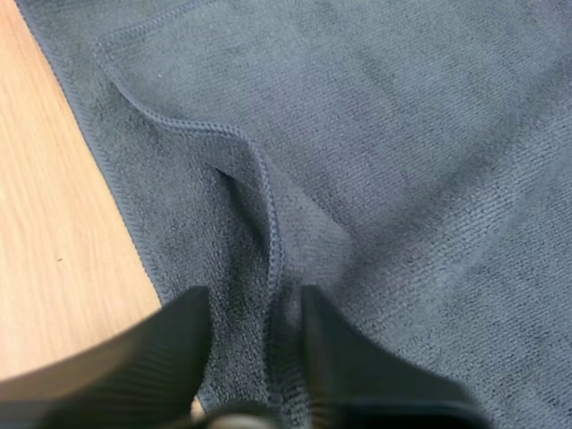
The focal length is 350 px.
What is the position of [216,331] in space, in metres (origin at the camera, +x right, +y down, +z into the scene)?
(-0.031, 0.049, 0.142)

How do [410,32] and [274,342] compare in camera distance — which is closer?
[274,342]

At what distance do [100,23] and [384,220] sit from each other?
16.7cm

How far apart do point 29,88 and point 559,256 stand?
27.7 centimetres

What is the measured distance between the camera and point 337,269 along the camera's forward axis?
0.15m

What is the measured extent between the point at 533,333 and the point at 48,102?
0.854ft

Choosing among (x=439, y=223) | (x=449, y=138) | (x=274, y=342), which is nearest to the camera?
(x=274, y=342)

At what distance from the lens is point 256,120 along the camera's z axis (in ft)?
0.56

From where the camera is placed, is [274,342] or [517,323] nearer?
[274,342]

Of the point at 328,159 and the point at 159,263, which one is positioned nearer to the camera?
the point at 159,263

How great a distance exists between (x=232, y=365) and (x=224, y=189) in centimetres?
7.4

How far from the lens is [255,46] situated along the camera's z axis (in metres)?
0.17

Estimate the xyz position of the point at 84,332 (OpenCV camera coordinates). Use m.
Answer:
(-0.087, 0.050, 0.144)

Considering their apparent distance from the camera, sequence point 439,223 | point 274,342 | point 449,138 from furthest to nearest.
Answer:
point 449,138, point 439,223, point 274,342

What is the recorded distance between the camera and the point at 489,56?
200 mm

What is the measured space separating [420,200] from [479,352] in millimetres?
80

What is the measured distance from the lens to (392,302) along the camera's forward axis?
14.7cm

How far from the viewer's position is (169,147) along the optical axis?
0.522ft

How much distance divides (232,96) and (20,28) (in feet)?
0.33

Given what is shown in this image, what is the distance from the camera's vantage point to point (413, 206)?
0.18 meters

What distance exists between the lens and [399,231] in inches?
6.64

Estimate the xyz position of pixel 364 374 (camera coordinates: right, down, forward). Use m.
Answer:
(0.013, 0.029, 0.061)

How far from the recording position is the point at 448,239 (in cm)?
16.2
